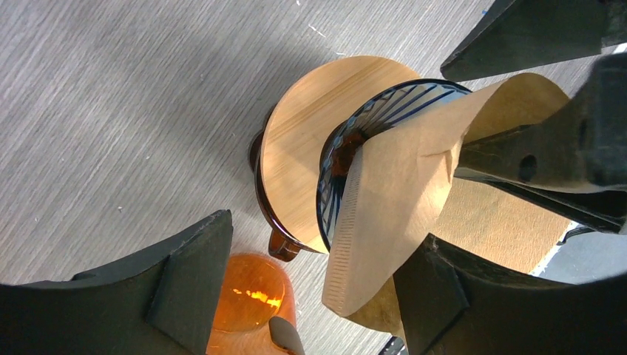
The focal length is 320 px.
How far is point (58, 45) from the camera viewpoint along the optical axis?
0.209m

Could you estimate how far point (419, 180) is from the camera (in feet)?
0.342

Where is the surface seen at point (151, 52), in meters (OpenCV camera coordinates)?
(-0.115, -0.090, 0.225)

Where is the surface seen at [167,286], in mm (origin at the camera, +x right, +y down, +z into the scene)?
(-38, 28, 84)

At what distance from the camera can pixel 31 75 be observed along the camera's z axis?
208 millimetres

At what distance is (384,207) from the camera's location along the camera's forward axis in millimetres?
115

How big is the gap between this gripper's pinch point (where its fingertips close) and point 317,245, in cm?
4.7

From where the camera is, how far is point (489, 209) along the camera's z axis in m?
0.159

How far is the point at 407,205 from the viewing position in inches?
4.12

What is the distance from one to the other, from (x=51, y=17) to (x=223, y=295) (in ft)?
0.777

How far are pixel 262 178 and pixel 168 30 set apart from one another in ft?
0.453

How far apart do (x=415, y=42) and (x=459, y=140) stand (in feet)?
0.717

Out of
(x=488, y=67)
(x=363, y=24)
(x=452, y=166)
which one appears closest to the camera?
(x=452, y=166)

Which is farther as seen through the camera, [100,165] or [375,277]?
[100,165]

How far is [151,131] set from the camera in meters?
0.237

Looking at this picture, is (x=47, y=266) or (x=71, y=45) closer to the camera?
(x=71, y=45)

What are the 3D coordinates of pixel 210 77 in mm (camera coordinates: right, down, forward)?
(-78, -77, 240)

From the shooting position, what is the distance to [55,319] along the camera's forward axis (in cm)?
5.0

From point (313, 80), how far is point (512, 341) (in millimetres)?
143

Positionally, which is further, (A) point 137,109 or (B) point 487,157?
(A) point 137,109

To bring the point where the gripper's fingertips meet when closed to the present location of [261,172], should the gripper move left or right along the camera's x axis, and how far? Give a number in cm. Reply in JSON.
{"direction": "left", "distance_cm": 2.6}

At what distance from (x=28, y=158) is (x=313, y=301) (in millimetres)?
258

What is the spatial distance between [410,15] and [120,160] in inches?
10.39

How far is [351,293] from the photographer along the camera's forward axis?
4.28 inches

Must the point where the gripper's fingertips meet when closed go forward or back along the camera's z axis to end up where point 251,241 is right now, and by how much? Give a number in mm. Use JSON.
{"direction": "forward", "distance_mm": 132}

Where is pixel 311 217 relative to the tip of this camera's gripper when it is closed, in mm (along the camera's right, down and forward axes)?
(1, 4, 36)

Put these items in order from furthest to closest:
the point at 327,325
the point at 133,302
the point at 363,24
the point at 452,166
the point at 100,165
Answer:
the point at 327,325 → the point at 363,24 → the point at 100,165 → the point at 452,166 → the point at 133,302
